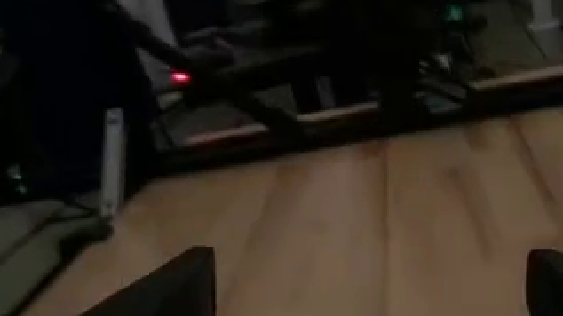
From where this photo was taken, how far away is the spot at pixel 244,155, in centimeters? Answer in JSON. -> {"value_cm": 79.9}
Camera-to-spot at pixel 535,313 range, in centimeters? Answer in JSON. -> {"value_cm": 10.1}
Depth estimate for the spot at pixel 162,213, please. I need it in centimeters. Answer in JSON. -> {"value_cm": 69.2}
